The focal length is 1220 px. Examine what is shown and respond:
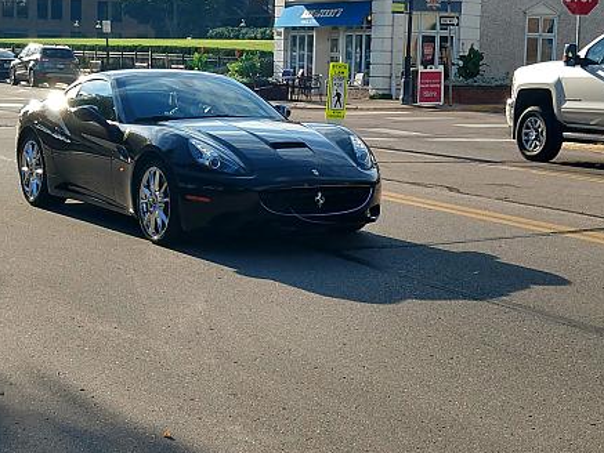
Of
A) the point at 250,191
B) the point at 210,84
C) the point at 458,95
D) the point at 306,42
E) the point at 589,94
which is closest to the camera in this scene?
the point at 250,191

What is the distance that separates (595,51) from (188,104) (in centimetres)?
898

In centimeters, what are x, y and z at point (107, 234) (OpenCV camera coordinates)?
(-163, 6, 1016)

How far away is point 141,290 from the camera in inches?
311

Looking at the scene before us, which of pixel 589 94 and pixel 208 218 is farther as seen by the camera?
pixel 589 94

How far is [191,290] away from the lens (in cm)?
791

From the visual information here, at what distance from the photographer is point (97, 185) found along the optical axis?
10461mm

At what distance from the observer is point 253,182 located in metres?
8.86

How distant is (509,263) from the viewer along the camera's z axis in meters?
9.01

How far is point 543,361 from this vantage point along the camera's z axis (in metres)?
6.30

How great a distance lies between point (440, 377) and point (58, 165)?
6022 mm

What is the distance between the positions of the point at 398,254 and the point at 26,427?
4.59 m

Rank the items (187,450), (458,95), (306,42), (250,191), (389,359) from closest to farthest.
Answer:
(187,450) < (389,359) < (250,191) < (458,95) < (306,42)

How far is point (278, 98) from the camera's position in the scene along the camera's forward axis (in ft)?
138

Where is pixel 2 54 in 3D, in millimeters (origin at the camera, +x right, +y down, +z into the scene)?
(-13221, -7583, 53188)

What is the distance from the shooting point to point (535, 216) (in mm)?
11666

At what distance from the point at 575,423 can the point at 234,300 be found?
9.33 ft

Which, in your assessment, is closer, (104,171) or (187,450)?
(187,450)

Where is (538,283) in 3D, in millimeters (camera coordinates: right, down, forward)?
(1582, 383, 8247)

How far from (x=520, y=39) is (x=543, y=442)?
139 feet

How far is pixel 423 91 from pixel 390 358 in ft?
107

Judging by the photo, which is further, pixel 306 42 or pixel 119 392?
pixel 306 42

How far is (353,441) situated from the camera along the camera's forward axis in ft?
16.5
